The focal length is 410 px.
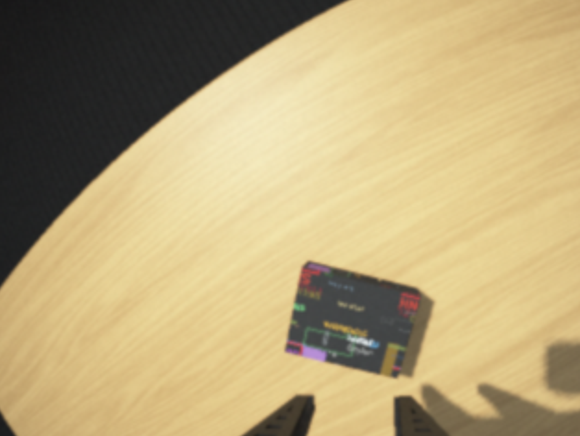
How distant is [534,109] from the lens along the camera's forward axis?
218 millimetres

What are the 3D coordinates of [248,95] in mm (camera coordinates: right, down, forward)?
(-28, -77, 253)

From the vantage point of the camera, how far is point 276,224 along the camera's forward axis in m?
0.252

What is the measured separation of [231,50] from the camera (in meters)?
1.230

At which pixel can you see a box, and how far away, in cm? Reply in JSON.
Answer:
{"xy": [351, 318], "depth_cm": 21.9}

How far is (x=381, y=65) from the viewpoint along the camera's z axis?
0.236 m

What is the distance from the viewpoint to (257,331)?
10.13 inches

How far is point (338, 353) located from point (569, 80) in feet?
0.735

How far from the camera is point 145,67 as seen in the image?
1.294 metres

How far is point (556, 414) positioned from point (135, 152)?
1.123 feet

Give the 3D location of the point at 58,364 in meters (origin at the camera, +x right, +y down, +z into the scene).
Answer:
(-0.199, 0.106, 0.296)

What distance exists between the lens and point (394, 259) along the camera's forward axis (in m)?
0.238

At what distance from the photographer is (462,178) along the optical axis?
228 millimetres
